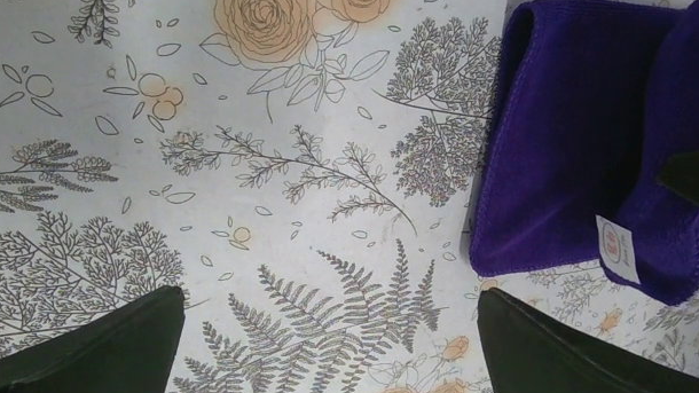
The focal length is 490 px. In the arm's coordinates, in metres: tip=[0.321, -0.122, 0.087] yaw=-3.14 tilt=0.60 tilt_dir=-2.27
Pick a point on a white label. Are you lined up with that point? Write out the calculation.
White label: pixel (617, 253)
Spot straight below the gripper: (257, 205)
Offset right in the image ≈ 0.171 m
Offset up in the image ≈ -0.034 m
Image right, in the arm's axes = (cos(yaw), sin(yaw)) = (cos(-3.14), sin(-3.14)) = (-1.000, -0.002)
Image up, in the arm's axes = (-sin(yaw), cos(yaw)) = (0.002, -1.000)
Move = offset right * image right + offset up * image up = 0.171 * (-1.000, -0.002) + (-0.034) * (0.002, -1.000) = (-0.171, 0.034) m
Target = tip + move = (0.321, -0.122) + (-0.171, 0.034) = (0.150, -0.088) m
Length of the move = sqrt((-0.171)^2 + 0.034^2) = 0.174 m
Lined up (within 0.02 m)? 0.174 >= 0.02, so no
